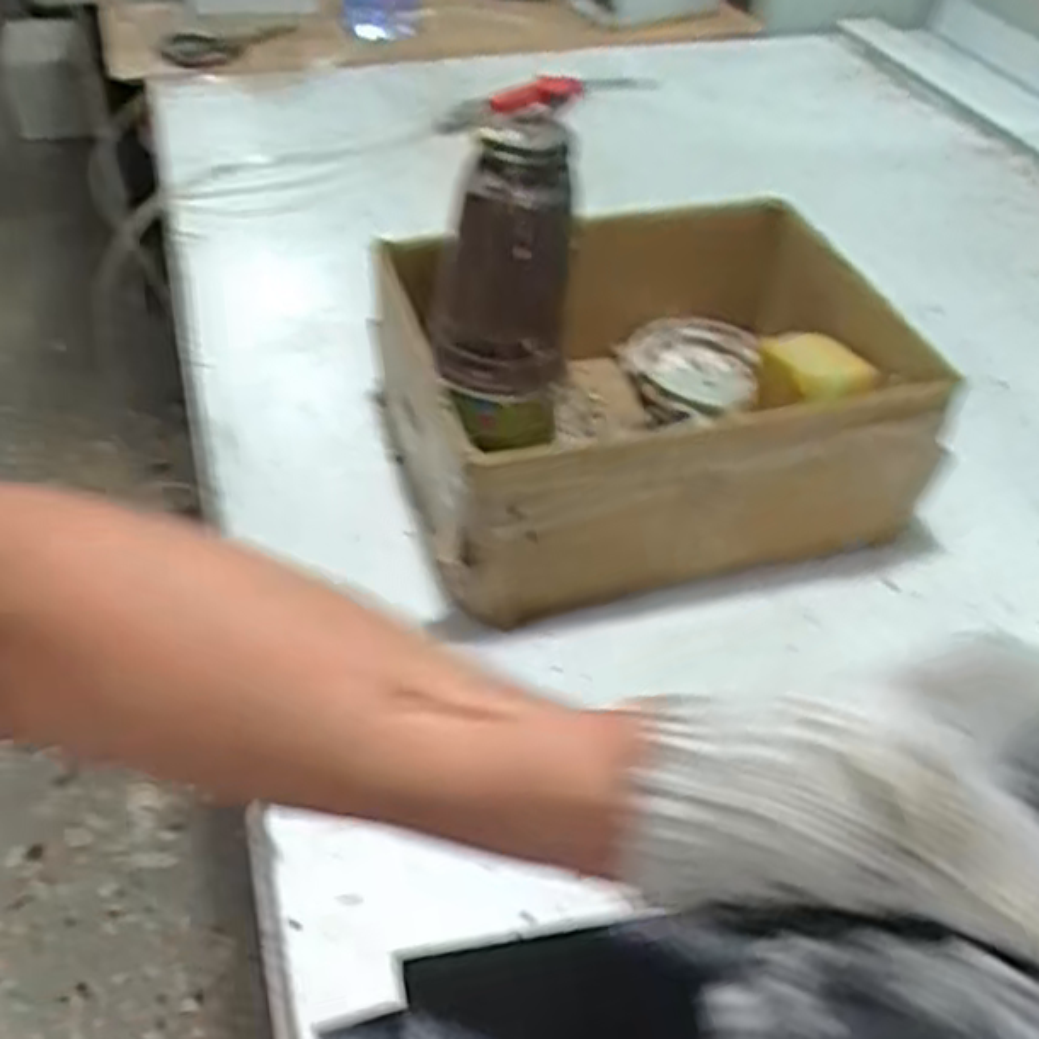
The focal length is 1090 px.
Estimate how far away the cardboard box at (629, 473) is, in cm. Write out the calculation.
Edge pixels: (382, 383), (961, 383)
Actual size ≈ 38.2 cm
Size in the image = 961 - 382 = 579 px
Distance = focal length · actual size / size in the image = 1090 · 38.2 / 579 = 71.9 cm
